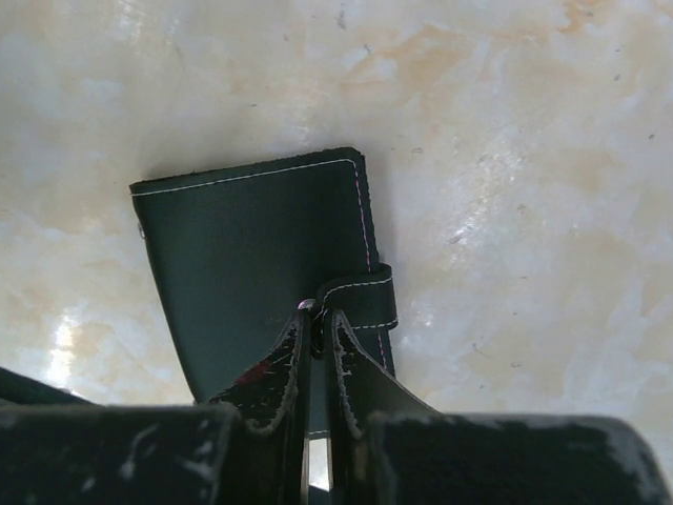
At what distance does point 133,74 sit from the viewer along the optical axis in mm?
148

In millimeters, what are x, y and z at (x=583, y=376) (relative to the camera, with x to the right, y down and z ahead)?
(96, 48, 177)

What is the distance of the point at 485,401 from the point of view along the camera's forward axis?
0.183m

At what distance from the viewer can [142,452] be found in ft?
0.101

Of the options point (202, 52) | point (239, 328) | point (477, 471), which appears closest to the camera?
point (477, 471)

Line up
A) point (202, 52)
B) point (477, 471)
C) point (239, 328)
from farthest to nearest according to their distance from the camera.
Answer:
point (239, 328)
point (202, 52)
point (477, 471)

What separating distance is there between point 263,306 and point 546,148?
110mm

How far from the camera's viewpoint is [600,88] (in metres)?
0.142

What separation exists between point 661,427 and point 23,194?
10.38 inches

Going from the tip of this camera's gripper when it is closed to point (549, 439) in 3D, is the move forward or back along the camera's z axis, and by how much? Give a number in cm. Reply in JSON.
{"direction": "back", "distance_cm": 11.7}

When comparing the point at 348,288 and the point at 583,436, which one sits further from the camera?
the point at 348,288

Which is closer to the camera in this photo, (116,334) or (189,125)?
(189,125)

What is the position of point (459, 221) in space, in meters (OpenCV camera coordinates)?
(0.043, -0.011, 0.159)

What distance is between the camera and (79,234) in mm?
168

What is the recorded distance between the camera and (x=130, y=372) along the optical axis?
0.615 ft

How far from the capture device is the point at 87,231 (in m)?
0.167

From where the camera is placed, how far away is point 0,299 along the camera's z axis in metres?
0.179

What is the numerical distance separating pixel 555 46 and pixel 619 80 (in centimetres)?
2.3

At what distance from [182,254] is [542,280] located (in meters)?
0.128

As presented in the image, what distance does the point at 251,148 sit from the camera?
15.4cm

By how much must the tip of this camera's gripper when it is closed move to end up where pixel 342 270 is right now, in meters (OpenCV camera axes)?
(0.007, -0.015, 0.008)

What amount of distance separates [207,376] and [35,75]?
121 millimetres

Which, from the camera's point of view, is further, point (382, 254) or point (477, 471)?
point (382, 254)

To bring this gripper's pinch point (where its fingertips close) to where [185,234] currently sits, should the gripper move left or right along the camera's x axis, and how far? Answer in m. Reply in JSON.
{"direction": "left", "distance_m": 0.046}

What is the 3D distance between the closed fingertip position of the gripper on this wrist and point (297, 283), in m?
0.017

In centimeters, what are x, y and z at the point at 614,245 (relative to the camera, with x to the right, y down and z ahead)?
(9.7, -0.2, 15.9)

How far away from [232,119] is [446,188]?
75 millimetres
